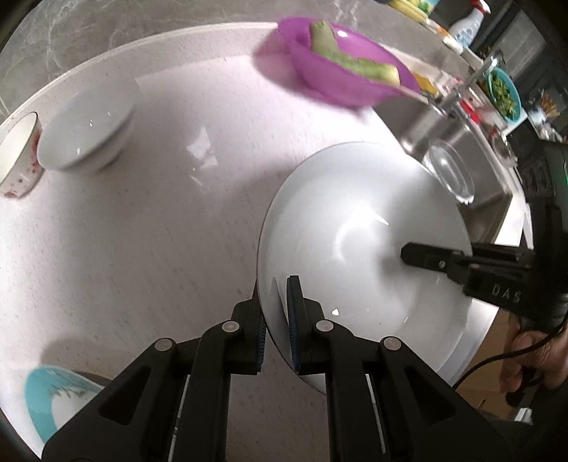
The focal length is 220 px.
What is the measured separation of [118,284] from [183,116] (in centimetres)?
18.0

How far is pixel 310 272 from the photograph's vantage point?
0.140 m

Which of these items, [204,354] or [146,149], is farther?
[146,149]

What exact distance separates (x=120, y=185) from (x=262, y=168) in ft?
0.446

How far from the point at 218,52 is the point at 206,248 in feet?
0.928

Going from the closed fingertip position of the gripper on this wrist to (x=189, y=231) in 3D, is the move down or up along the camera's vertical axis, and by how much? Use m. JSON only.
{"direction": "up", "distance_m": 0.034}

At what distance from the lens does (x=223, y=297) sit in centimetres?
15.5

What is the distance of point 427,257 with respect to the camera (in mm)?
141

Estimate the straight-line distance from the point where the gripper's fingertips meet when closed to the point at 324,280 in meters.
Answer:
0.034

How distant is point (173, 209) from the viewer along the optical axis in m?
0.167

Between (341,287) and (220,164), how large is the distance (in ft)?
0.476

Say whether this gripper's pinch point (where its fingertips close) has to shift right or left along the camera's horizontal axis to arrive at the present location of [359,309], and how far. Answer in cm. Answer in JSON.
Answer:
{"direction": "right", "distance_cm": 6.0}

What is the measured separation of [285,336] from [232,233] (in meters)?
0.100

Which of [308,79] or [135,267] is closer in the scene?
[135,267]

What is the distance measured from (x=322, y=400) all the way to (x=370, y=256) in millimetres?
127

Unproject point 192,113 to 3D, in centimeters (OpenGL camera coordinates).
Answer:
(-9.3, 12.8, -20.4)

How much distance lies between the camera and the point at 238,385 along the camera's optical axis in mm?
134

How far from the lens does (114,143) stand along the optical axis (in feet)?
0.487

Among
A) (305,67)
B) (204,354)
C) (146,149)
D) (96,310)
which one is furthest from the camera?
(305,67)

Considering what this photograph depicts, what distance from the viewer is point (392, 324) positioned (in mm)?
144

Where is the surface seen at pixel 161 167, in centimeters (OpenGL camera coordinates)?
(-10.6, 5.8, -17.6)

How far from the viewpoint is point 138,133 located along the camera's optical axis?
0.183 metres

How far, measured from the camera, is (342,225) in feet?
0.504

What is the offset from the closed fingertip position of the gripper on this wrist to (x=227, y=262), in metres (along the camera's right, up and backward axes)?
(-0.038, 0.010, -0.034)

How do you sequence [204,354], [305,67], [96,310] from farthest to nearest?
[305,67]
[96,310]
[204,354]

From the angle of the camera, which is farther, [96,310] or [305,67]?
[305,67]

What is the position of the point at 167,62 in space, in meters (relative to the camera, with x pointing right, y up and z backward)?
(-0.151, 0.233, -0.209)
